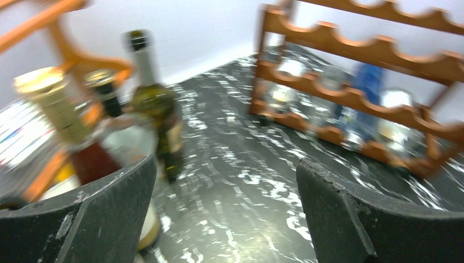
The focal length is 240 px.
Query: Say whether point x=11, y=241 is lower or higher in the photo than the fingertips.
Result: lower
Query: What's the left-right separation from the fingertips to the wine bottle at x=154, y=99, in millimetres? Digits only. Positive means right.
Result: -105
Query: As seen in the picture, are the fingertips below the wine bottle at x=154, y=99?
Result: yes
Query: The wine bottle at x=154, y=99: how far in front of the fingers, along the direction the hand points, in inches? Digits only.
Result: 6.9
